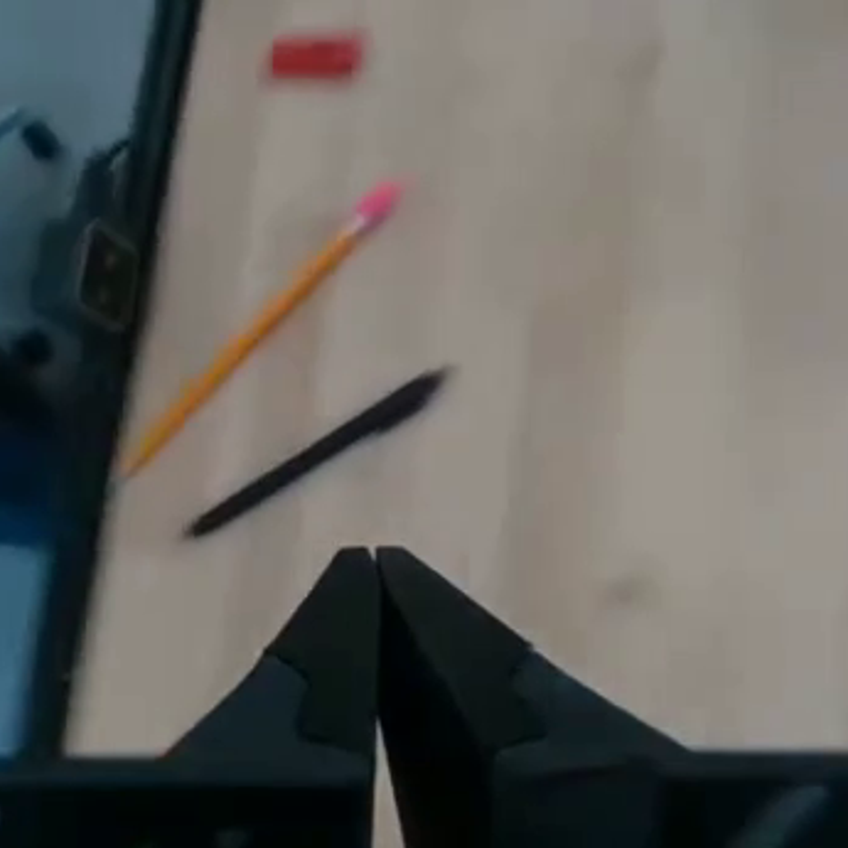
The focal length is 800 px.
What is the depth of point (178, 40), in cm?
43.8
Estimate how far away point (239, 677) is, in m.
0.371
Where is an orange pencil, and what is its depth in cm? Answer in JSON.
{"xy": [374, 207], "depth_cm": 39.3}
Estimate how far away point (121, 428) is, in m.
0.407
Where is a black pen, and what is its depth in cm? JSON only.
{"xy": [406, 401], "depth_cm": 37.2}
